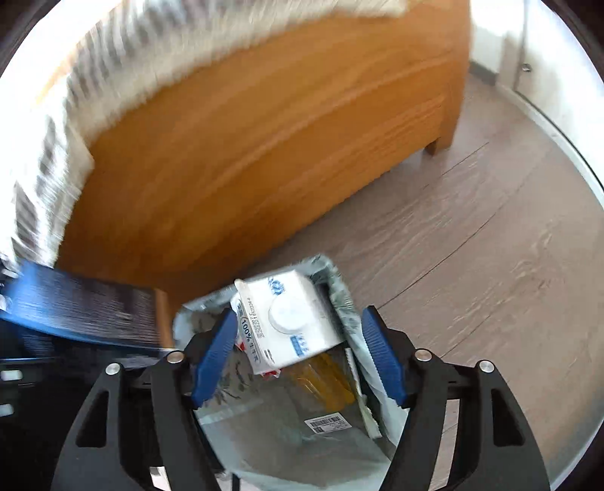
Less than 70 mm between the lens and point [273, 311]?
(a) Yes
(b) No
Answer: b
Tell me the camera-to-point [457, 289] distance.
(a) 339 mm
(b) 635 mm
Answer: a
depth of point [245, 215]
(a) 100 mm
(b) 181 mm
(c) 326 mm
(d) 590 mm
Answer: c
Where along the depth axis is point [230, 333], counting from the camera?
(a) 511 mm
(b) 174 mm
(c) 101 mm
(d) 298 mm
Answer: c
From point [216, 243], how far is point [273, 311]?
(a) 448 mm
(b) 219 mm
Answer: b
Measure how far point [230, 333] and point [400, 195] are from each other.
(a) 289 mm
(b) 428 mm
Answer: b
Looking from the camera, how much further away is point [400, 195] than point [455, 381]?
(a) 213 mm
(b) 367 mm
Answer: b
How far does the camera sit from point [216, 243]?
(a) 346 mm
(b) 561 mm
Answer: a
